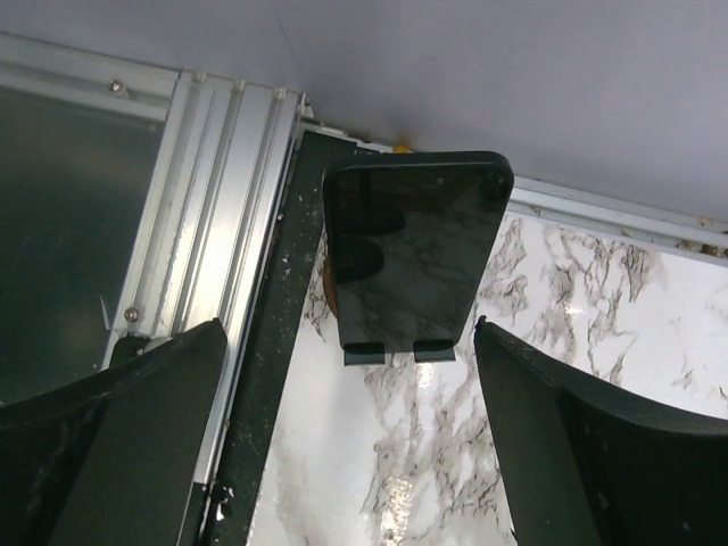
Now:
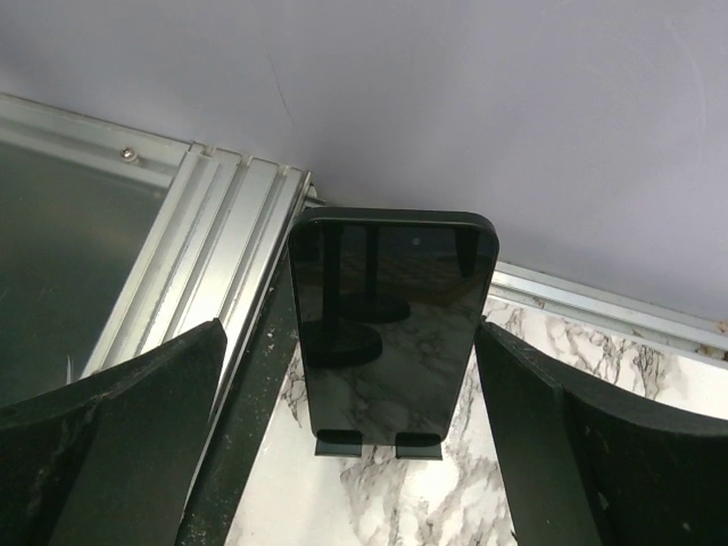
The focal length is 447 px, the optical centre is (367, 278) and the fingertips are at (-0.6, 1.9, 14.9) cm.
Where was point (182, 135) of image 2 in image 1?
[168, 62]
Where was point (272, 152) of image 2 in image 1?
[267, 77]
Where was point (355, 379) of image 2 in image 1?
[363, 292]
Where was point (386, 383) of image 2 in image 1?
[392, 294]
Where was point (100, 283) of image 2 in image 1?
[116, 225]
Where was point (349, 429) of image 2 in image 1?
[370, 340]
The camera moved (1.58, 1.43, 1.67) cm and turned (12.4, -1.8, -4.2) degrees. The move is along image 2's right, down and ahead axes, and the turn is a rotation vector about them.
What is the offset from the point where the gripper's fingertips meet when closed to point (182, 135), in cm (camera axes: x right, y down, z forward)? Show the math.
In image 1: (168, 62)
Lens distortion: small
Corrected for the turn = (168, 62) rotated by (-12.4, 1.8, 4.2) degrees = (211, 161)
Shift in x = 211 - 182 = 29 px
Pixels from centre = 211 - 367 = -156 px
Depth = (focal length * move right - pixels from centre * move ahead) / shift = (447 * 1.58 - (-156) * 1.67) / 29 = (706.26 - (-260.52)) / 29 = 966.78 / 29 = 33.3 cm
Right of the camera = (x - centre x) * depth / focal length = (182 - 367) * 33.3 / 447 = -13.8 cm
Down from the camera = (y - centre y) * depth / focal length = (135 - 278) * 33.3 / 447 = -10.7 cm
From the fingertips = (right, down, depth) - fingertips = (-13.8, -10.7, 33.3) - (-0.6, 1.9, 14.9) = (-13.2, -12.6, 18.4) cm
Would the fingertips close on that exact spot? no
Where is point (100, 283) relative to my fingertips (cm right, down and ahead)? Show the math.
In image 1: (116, 225)
Lens distortion: small
Corrected for the turn = (116, 225) rotated by (-12.4, 1.8, 4.2) degrees = (137, 305)
Shift in x = 137 - 100 = 37 px
Pixels from centre = 137 - 367 = -230 px
Depth = (focal length * move right - pixels from centre * move ahead) / shift = (447 * 1.58 - (-230) * 1.67) / 37 = (706.26 - (-384.1)) / 37 = 1090.36 / 37 = 29.5 cm
Right of the camera ≈ -17.8 cm
Down from the camera ≈ 0.4 cm
From the fingertips = (right, down, depth) - fingertips = (-17.8, 0.4, 29.5) - (-0.6, 1.9, 14.9) = (-17.2, -1.5, 14.6) cm
Would the fingertips close on that exact spot? no
